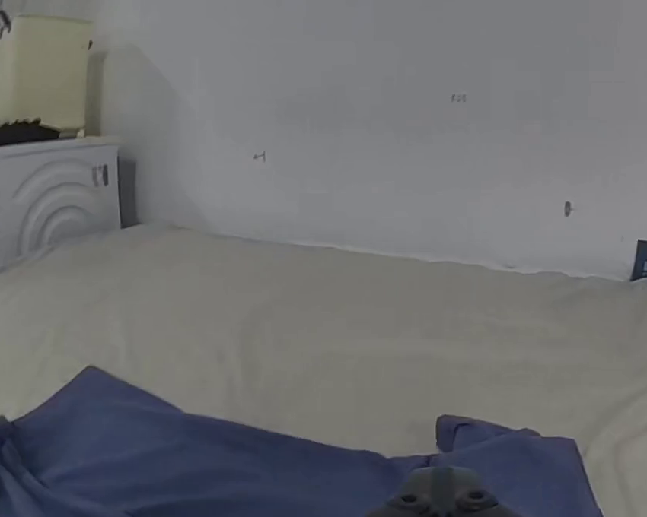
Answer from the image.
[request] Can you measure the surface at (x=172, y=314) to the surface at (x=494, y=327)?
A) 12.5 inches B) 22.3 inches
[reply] B
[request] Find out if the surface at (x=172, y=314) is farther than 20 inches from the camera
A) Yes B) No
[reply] A
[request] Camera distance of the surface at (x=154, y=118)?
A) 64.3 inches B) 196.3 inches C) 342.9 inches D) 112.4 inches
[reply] A
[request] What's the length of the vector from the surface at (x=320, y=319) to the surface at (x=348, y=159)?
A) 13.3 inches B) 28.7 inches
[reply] B
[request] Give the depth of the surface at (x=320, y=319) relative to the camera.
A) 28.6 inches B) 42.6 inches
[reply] A
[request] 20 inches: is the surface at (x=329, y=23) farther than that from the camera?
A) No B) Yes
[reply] B
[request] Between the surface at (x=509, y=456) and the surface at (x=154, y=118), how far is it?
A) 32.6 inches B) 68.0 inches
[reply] B
